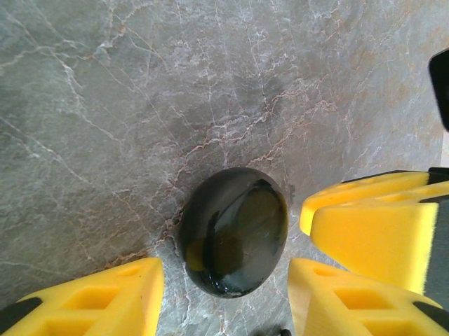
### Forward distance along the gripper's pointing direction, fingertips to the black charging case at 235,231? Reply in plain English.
The black charging case at 235,231 is 0.6 cm ahead.

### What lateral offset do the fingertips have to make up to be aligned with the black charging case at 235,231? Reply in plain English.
0.4 cm to the right, roughly.

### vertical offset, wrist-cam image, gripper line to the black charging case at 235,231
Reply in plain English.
Approximately 1.2 cm up.

